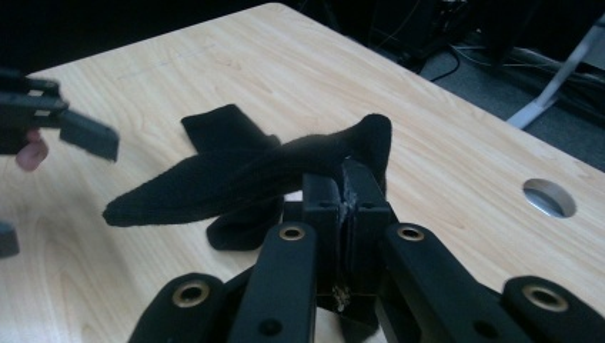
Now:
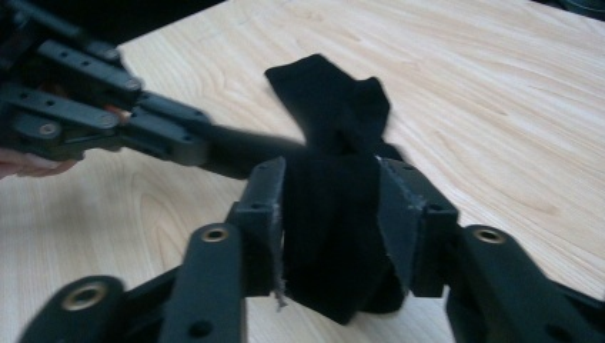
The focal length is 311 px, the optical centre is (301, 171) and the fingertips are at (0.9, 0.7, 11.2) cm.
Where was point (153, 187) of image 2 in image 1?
[59, 232]
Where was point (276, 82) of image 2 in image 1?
[191, 130]
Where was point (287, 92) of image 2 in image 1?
[201, 139]
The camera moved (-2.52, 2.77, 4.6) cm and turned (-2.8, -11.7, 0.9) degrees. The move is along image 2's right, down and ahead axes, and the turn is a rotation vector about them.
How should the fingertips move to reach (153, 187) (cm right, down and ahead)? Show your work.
In image 1: (59, 232)
Lens distortion: small
Corrected for the turn = (59, 232) rotated by (2.8, 11.7, -0.9) degrees = (150, 213)
Disparity in y = 213 − 187 = 26 px
Pixels from centre = 213 − 171 = 42 px
Depth = (focal length × move down − pixels from centre × move ahead) ÷ disparity = (311 × 2.77 − 42 × 4.6) ÷ 26 = (861.47 − 193.2) ÷ 26 = 668.27 ÷ 26 = 25.7 cm
Right of the camera = (x − centre x) × depth ÷ focal length = (153 − 301) × 25.7 ÷ 311 = -12.2 cm
Down from the camera = (y − centre y) × depth ÷ focal length = (187 − 171) × 25.7 ÷ 311 = 1.3 cm
Offset = (right, down, depth) − fingertips = (-12.2, 1.3, 25.7) − (0.9, 0.7, 11.2) = (-13.1, 0.6, 14.5) cm
Between the fingers? no
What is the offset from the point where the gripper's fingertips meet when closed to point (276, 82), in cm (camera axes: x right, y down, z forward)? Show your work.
In image 1: (191, 130)
Lens distortion: small
Corrected for the turn = (191, 130) rotated by (2.8, 11.7, -0.9) degrees = (257, 118)
Disparity in y = 118 − 82 = 36 px
Pixels from centre = 118 − 171 = -53 px
Depth = (focal length × move down − pixels from centre × move ahead) ÷ disparity = (311 × 2.77 − (-53) × 4.6) ÷ 36 = (861.47 − (-243.8)) ÷ 36 = 1105.27 ÷ 36 = 30.7 cm
Right of the camera = (x − centre x) × depth ÷ focal length = (276 − 301) × 30.7 ÷ 311 = -2.5 cm
Down from the camera = (y − centre y) × depth ÷ focal length = (82 − 171) × 30.7 ÷ 311 = -8.8 cm
Offset = (right, down, depth) − fingertips = (-2.5, -8.8, 30.7) − (0.9, 0.7, 11.2) = (-3.4, -9.5, 19.5) cm
Between the fingers? no
